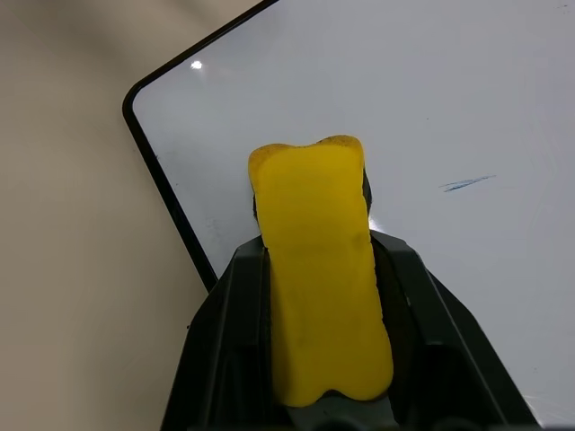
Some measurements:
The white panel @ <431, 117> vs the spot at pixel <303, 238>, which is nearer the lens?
the spot at pixel <303, 238>
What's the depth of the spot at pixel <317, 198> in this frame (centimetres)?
about 9 cm
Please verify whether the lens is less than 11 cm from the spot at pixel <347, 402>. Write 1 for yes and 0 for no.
1
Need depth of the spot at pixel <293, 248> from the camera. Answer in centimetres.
about 8 cm
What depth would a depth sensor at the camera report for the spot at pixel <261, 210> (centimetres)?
about 9 cm
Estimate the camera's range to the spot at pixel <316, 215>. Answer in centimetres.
about 9 cm
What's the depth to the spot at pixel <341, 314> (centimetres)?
about 8 cm
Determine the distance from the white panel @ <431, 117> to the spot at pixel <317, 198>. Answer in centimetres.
about 6 cm
